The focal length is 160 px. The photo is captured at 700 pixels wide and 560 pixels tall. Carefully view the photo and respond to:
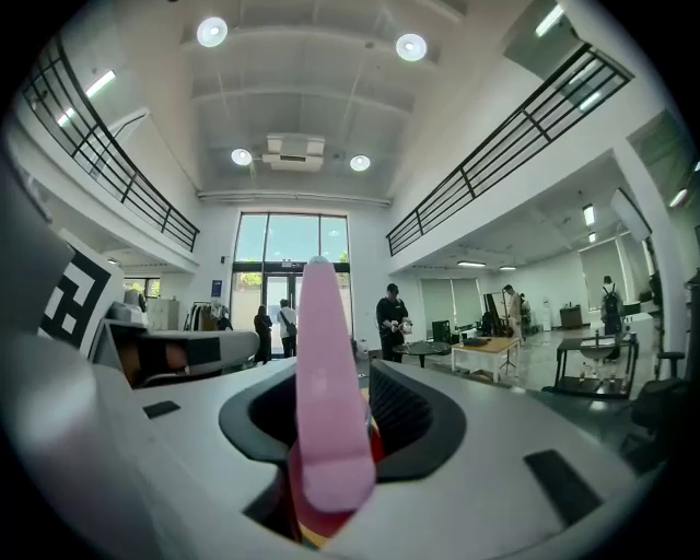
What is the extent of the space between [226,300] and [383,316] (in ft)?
12.159

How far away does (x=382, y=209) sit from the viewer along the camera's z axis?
4998mm

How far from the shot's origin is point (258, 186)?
4091mm

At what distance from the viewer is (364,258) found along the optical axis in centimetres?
457.7

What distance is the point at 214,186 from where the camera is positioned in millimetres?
3758

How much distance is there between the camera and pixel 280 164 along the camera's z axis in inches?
136.26

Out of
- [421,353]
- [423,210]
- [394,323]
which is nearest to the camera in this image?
[421,353]

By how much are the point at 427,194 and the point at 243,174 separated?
5.052m

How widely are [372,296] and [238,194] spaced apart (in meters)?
4.655

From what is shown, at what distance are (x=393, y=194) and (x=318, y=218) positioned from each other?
2335 millimetres

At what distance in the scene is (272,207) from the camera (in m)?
4.323

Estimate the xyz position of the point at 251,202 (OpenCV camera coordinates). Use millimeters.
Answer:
(-2813, -2212, 4208)

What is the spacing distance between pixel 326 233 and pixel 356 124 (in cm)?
299.6

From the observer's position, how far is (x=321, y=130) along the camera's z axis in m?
3.208

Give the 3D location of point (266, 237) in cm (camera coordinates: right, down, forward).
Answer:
(-226.2, -113.2, 430.4)

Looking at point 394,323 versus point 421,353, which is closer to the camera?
point 421,353

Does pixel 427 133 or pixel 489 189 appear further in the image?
pixel 427 133

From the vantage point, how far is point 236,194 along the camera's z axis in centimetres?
375.4

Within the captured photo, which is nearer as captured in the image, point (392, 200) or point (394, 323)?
point (394, 323)

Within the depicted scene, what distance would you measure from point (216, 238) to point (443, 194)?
5485mm

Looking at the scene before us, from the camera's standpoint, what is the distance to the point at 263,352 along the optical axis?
3117 mm

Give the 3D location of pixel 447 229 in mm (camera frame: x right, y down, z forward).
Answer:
(1700, -827, 2470)

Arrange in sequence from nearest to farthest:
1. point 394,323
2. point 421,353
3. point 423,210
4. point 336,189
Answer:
point 421,353
point 394,323
point 423,210
point 336,189
